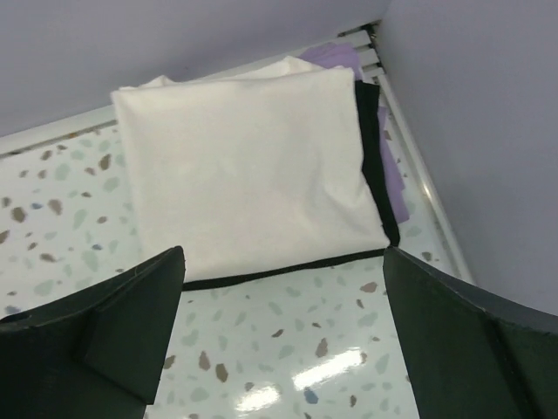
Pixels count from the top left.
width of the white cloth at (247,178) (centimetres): 24.6
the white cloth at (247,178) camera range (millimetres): 353
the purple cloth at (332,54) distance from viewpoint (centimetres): 45.8
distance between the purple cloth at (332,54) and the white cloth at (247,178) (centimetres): 23.0
